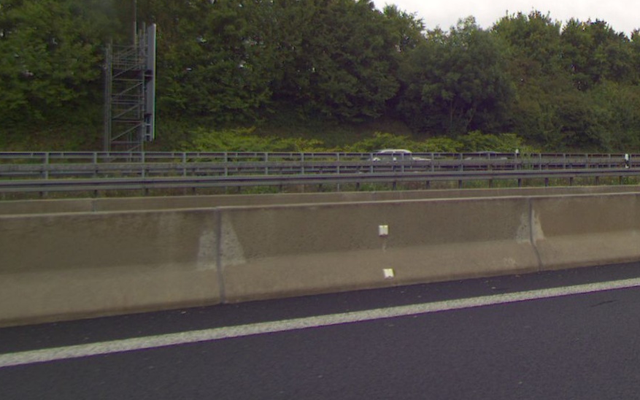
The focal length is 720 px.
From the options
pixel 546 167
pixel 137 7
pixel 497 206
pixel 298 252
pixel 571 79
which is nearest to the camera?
pixel 298 252

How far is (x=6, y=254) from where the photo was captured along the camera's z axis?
20.6ft

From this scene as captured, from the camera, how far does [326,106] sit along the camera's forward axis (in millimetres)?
49436

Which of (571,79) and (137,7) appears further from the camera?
(571,79)

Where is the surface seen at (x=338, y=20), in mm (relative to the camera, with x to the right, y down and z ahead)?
(1303, -11468, 47787)

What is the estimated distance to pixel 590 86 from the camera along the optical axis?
5740 centimetres

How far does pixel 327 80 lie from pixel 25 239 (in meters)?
42.0

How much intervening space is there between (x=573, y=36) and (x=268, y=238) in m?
61.9

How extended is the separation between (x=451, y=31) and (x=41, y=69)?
25.4 meters

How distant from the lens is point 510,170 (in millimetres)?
26325

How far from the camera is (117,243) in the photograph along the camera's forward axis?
6536 millimetres

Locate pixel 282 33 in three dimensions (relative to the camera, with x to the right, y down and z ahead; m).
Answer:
(-2.25, -9.90, 44.91)

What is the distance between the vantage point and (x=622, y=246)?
837 centimetres

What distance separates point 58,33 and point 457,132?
24819 millimetres

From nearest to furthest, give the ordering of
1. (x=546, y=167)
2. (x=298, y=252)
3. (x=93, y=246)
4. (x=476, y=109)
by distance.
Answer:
(x=93, y=246) → (x=298, y=252) → (x=546, y=167) → (x=476, y=109)

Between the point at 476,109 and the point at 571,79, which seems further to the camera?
the point at 571,79

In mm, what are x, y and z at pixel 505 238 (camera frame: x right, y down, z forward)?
(2092, 425, 7976)

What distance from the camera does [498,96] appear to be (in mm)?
49645

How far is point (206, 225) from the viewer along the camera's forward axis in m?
6.83

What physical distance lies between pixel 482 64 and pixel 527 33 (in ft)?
39.4

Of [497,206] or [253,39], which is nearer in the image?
[497,206]

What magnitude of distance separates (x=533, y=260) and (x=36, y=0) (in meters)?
38.7

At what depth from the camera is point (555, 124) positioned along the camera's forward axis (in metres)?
52.7
